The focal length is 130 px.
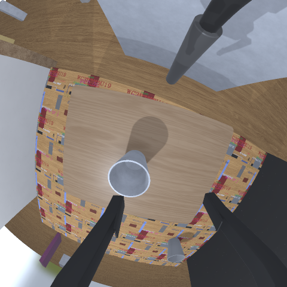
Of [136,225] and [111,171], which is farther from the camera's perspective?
[136,225]

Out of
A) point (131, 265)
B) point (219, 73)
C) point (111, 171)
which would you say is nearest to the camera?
point (111, 171)

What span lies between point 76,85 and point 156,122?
24.3cm

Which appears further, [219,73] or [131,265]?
[131,265]

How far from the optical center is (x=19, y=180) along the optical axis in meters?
0.446

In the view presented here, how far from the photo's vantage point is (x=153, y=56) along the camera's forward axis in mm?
763

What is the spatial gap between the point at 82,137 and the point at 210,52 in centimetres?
63.3

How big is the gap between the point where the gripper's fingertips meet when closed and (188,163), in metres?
0.254

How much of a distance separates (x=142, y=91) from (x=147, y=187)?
22.2 centimetres

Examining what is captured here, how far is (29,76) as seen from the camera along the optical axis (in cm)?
33.5

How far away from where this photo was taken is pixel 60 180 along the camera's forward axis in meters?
0.388

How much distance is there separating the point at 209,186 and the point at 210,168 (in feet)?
0.206

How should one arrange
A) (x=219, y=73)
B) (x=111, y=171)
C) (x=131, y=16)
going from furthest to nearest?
(x=219, y=73) > (x=131, y=16) > (x=111, y=171)

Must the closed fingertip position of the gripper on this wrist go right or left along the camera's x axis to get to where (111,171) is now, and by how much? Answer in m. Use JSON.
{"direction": "left", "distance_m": 0.085}

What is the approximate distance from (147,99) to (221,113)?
0.935 metres

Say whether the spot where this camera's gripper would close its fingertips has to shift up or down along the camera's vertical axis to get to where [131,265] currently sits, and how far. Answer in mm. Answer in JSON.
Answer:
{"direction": "down", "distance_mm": 2038}

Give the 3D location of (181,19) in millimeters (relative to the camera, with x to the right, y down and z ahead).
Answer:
(137, -446, 314)

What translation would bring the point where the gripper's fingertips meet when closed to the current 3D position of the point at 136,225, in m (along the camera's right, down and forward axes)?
(-0.046, 0.239, 0.300)

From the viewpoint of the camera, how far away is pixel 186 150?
33.8 cm

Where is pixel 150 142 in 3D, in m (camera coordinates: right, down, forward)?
(0.018, -0.004, 0.337)

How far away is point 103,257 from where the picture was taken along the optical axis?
1.583 meters

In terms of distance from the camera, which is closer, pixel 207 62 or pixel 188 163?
pixel 188 163

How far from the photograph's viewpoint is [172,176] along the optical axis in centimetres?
35.8

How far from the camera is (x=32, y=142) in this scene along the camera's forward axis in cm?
50.2

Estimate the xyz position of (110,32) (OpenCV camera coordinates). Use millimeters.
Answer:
(-286, -963, 845)

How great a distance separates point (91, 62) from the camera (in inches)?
36.35

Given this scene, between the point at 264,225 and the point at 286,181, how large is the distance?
173 millimetres
